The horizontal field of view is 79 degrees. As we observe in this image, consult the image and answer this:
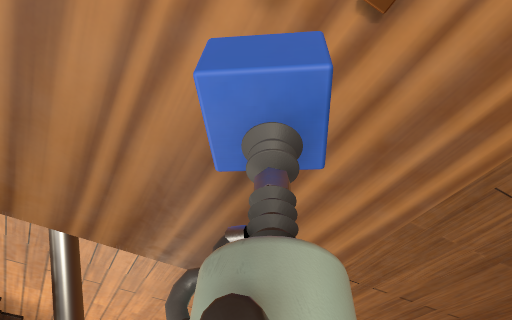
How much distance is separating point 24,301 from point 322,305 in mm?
3172

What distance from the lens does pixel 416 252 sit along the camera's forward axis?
1725mm

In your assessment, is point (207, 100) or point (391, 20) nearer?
point (207, 100)

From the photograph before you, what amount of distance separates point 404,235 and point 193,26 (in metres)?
1.700

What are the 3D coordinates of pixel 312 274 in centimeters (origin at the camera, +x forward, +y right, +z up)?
(6.6, 1.2, -2.4)

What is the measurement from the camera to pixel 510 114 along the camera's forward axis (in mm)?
256

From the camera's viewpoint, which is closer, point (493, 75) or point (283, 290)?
point (283, 290)

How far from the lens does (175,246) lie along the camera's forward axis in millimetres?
414

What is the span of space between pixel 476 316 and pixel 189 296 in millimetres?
2930

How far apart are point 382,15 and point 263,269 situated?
0.674 ft

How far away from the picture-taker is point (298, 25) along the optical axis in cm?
21.5

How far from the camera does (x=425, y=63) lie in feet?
0.753

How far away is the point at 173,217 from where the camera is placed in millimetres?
371

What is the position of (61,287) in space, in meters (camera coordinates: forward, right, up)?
(0.598, -0.377, -0.247)

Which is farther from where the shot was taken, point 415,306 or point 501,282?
point 415,306

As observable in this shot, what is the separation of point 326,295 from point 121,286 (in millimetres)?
2468

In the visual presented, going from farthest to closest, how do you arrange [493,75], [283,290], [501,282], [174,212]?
[501,282], [174,212], [493,75], [283,290]

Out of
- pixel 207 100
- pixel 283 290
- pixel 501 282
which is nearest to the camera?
pixel 283 290

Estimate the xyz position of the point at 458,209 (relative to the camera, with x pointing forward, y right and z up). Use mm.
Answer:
(1464, 961, -235)

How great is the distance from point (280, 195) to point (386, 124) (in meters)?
0.204

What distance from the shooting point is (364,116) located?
0.263 metres

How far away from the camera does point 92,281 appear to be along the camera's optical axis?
2.135 m

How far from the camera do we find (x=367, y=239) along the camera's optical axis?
1.261ft
